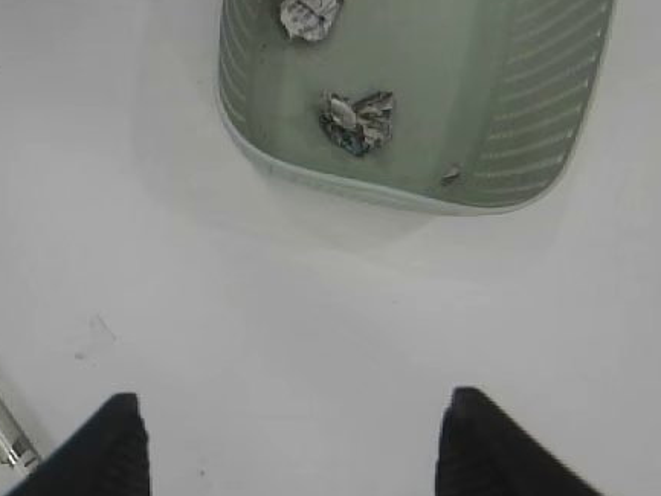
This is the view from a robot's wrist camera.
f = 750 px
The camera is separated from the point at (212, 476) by 14.4 inches.
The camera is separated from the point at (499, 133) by 14.9 inches.
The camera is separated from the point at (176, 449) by 14.3 inches.
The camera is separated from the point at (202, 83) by 15.0 inches.
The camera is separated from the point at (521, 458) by 3.7 inches.
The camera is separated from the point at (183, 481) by 14.3 inches.
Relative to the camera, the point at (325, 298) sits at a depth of 15.0 inches.
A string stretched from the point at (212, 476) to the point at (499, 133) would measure 8.7 inches.
